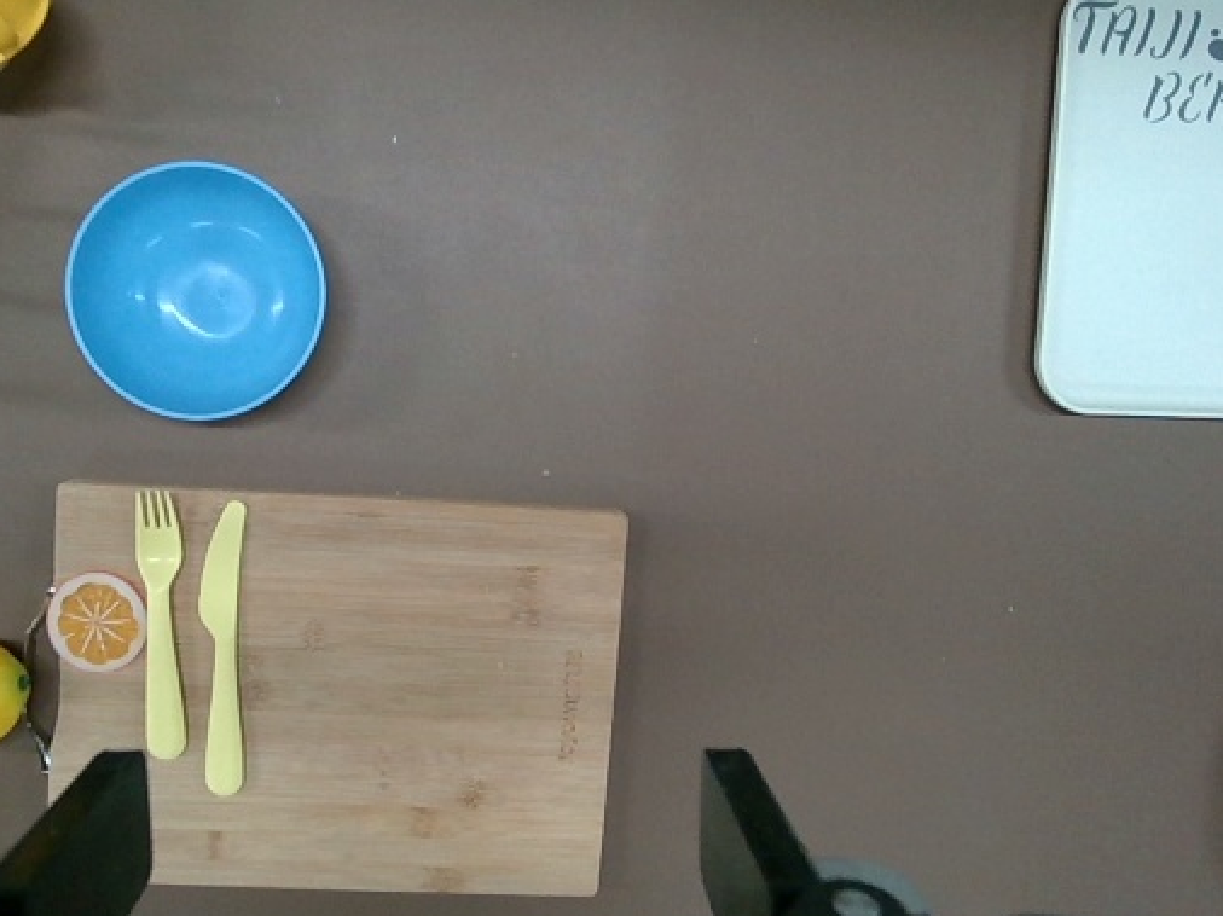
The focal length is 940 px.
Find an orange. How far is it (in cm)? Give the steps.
Position in the image: (95, 622)
Endpoints: (47, 622), (146, 622)
Size in pixels = 146 - 47 = 99 px
True size ≈ 5.7 cm
Distance = focal length · true size / size in pixels = 940 · 5.7 / 99 = 54.1 cm
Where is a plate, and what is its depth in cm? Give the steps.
Position in the image: (196, 286)
Endpoints: (66, 291), (325, 291)
Size in pixels = 325 - 66 = 259 px
True size ≈ 13.3 cm
Distance = focal length · true size / size in pixels = 940 · 13.3 / 259 = 48.3 cm
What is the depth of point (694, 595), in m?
0.570
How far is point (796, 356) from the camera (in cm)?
56.4
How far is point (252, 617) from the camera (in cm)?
54.1
